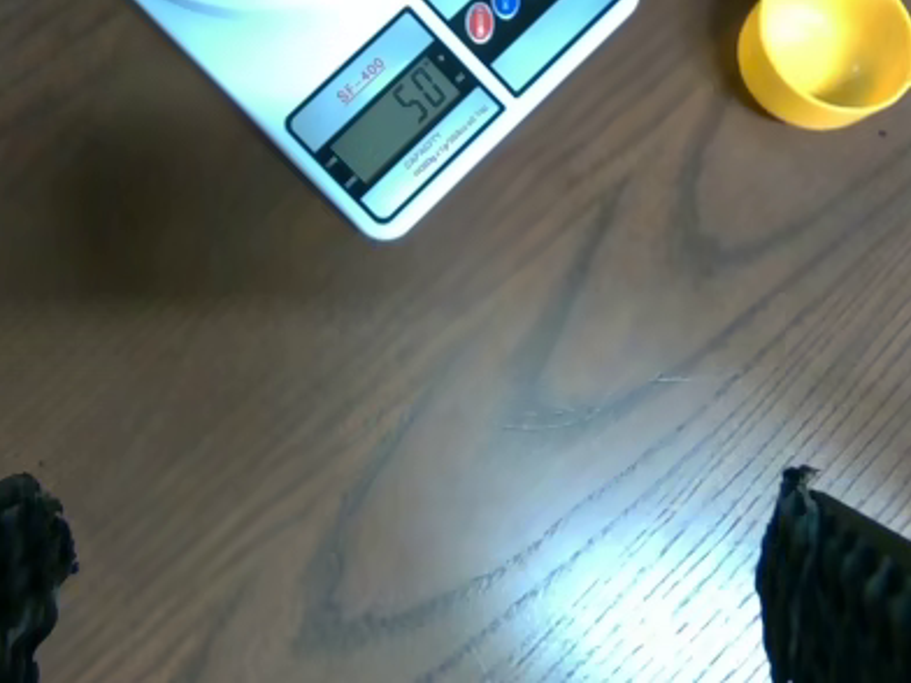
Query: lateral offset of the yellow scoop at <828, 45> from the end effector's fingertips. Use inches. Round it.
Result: 7 inches right.
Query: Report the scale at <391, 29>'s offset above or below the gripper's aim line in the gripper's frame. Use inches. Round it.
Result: Move the gripper 1 inch up.
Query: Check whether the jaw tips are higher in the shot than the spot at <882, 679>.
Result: Yes.
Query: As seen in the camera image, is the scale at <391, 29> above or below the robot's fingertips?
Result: The scale at <391, 29> appears above the robot's fingertips in the camera image.
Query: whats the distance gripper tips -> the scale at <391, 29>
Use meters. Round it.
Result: I'd put it at 0.23 meters.
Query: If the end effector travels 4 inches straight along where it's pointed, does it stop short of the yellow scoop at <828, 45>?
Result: Yes
